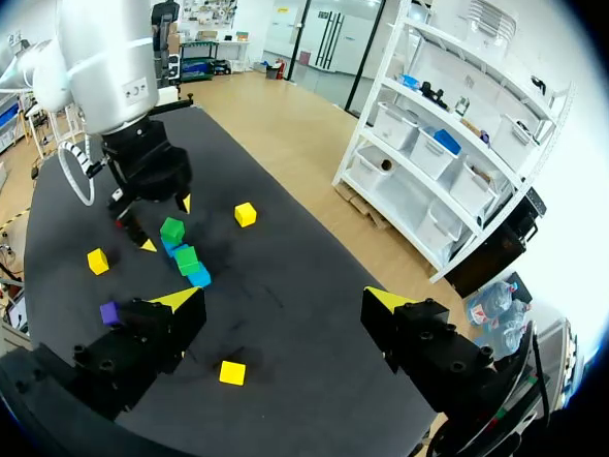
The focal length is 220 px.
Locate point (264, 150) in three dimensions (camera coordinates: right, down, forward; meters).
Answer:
(-0.342, -0.677, 1.793)

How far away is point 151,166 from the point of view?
0.186 m

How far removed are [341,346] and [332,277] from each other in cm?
12.9

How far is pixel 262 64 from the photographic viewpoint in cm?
308.3

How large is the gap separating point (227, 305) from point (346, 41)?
359.5cm

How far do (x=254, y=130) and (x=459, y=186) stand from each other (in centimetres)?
182.8

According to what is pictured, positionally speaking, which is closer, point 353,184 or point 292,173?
point 353,184

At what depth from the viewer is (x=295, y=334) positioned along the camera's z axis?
1.021 ft

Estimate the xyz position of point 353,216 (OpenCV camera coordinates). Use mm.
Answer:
(358, -84, 1566)

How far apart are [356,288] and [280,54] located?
165.87 inches

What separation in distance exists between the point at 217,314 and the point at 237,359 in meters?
0.076

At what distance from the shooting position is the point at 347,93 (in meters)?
2.860

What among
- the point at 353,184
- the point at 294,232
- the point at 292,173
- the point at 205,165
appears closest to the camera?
the point at 294,232

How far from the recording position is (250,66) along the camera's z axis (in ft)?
10.151

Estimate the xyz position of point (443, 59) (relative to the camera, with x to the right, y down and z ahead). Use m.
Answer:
(1.054, -1.198, 0.982)

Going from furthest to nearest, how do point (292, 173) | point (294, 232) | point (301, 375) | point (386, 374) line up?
point (292, 173)
point (294, 232)
point (386, 374)
point (301, 375)

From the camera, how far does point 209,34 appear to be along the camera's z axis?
73.78 inches

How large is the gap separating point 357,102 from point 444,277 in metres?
2.664

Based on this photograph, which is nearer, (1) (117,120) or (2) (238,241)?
(1) (117,120)

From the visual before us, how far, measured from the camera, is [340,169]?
165.2 centimetres

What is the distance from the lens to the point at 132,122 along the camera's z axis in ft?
0.493

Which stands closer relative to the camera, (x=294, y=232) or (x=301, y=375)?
(x=301, y=375)

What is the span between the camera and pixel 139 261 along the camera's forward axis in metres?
0.300
